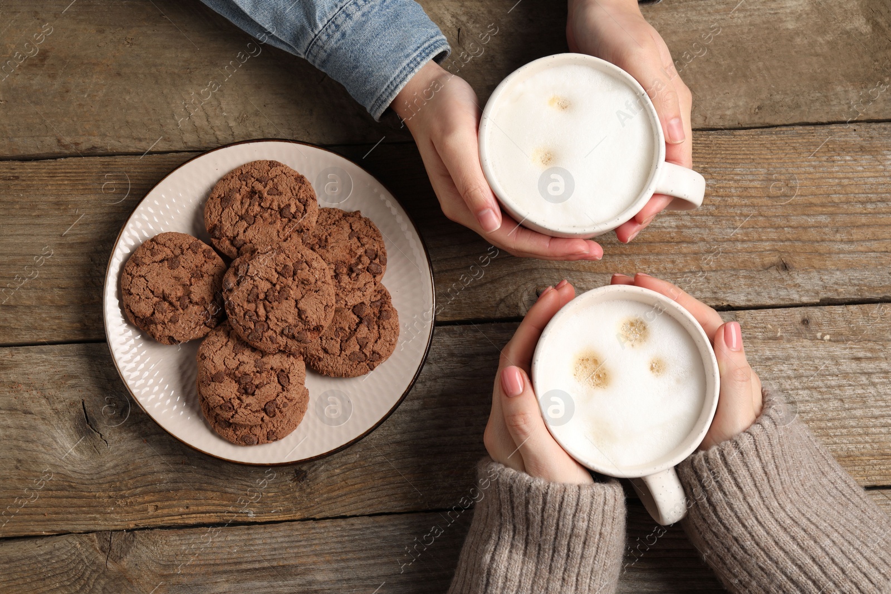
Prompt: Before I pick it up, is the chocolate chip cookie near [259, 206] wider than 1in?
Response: yep

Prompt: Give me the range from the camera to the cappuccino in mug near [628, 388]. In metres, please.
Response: ~0.360m

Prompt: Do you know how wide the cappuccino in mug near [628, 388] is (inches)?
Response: ~3.8in

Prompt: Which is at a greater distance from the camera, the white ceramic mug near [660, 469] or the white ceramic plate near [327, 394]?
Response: the white ceramic plate

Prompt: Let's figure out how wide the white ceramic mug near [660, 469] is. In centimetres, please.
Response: ~9.3cm

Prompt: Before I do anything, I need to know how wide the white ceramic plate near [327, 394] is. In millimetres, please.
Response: ~200mm

